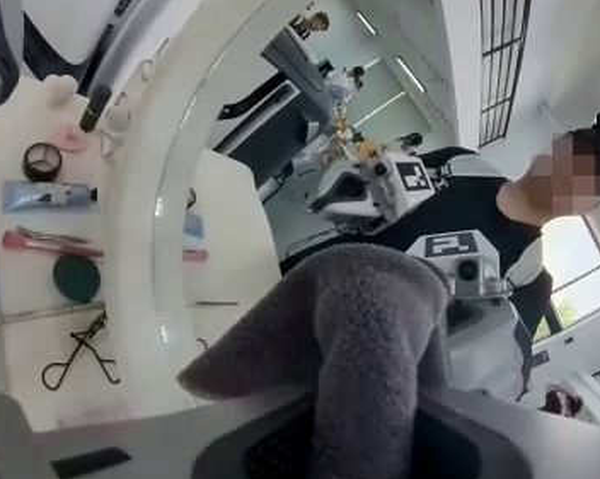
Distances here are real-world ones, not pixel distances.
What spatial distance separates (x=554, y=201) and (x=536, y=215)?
5.0 cm

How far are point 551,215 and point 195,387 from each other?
646mm

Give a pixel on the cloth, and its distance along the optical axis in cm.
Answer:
(365, 312), 8.3 cm

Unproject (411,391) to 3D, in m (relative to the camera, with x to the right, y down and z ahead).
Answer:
(0.033, 0.048, 0.067)

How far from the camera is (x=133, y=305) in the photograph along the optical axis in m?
0.219

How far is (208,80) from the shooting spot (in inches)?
9.05

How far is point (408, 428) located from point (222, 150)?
3.134 ft

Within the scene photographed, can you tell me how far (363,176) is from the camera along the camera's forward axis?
35.1 centimetres

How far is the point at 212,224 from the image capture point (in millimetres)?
489

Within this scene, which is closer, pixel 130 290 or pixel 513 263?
pixel 130 290

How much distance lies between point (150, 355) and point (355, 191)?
0.298 meters

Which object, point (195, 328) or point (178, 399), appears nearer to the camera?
point (178, 399)

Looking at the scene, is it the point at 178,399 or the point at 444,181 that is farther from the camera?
the point at 444,181

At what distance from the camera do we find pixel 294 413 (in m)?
0.073

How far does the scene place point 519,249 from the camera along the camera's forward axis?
406mm

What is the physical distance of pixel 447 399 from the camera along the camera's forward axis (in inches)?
2.63

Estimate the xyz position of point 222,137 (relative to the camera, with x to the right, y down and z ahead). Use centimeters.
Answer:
(-26.4, -33.5, 84.5)

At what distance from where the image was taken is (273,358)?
0.355 ft
